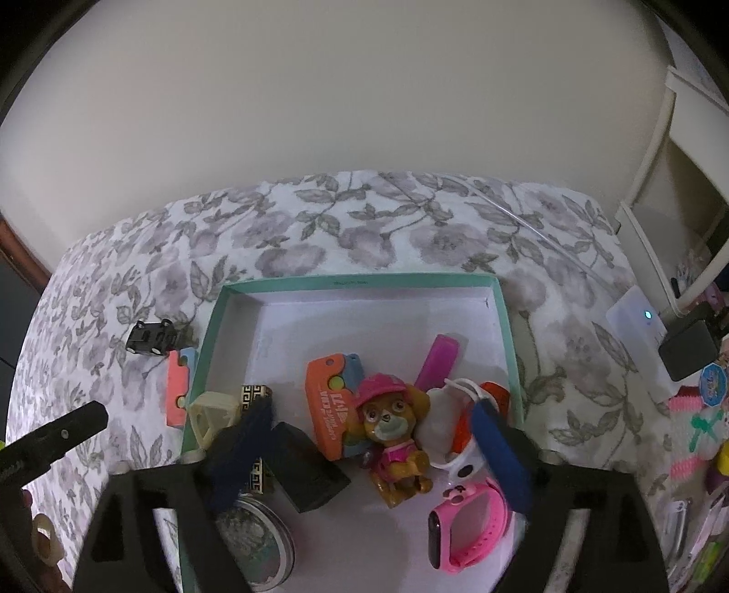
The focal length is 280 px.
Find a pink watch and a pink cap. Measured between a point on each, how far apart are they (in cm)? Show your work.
Pink watch: at (438, 534), depth ≈ 12.0 cm
Pink cap: at (381, 383), depth ≈ 14.6 cm
Offset in the image plane ≈ 9.1 cm
Depth offset = 14.6 - 12.0 = 2.6 cm
Distance = sqrt(offset in the image plane^2 + depth offset^2) = sqrt(9.1^2 + 2.6^2) = 9.5 cm
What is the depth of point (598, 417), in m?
0.16
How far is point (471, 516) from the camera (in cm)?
14.4
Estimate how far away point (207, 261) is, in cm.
27.2
